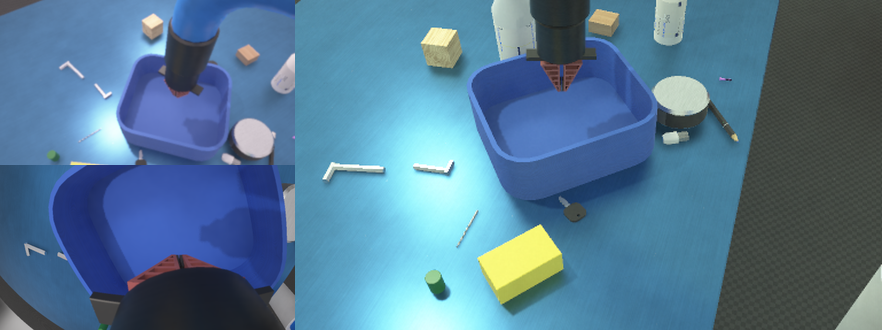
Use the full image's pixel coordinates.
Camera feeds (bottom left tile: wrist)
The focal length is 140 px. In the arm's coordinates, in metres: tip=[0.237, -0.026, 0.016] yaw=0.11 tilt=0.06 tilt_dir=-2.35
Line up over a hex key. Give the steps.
Hex key: pixel (33, 248)
Spot straight below the gripper: (176, 229)
Gap right in the picture ≈ -0.287 m
Gap up in the picture ≈ -0.046 m
Picture right, in the arm's axes = (cos(yaw), sin(yaw)) = (cos(0.11), sin(0.11)) = (0.994, 0.110)
Picture up, in the arm's axes = (-sin(yaw), cos(yaw)) = (-0.110, 0.994)
Move = gap right × picture right + gap up × picture up = -0.287 × (0.994, 0.110) + (-0.046) × (-0.110, 0.994) = (-0.280, -0.077) m
Goal = tip + move = (0.237, -0.026) + (-0.280, -0.077) = (-0.043, -0.103) m
Length of the move = √((-0.280)² + (-0.077)²) = 0.290 m
Lined up before moving (within 0.02 m)? 0.290 ≥ 0.02, so no
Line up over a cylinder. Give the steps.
Cylinder: pixel (102, 328)
Spot straight below the gripper: (176, 229)
Gap right in the picture ≈ -0.152 m
Gap up in the picture ≈ -0.231 m
Picture right, in the arm's axes = (cos(yaw), sin(yaw)) = (cos(0.11), sin(0.11)) = (0.994, 0.110)
Picture up, in the arm's axes = (-sin(yaw), cos(yaw)) = (-0.110, 0.994)
Move = gap right × picture right + gap up × picture up = -0.152 × (0.994, 0.110) + (-0.231) × (-0.110, 0.994) = (-0.126, -0.246) m
Goal = tip + move = (0.237, -0.026) + (-0.126, -0.246) = (0.111, -0.272) m
Length of the move = √((-0.126)² + (-0.246)²) = 0.276 m
Lined up before moving (within 0.02 m)? 0.276 ≥ 0.02, so no
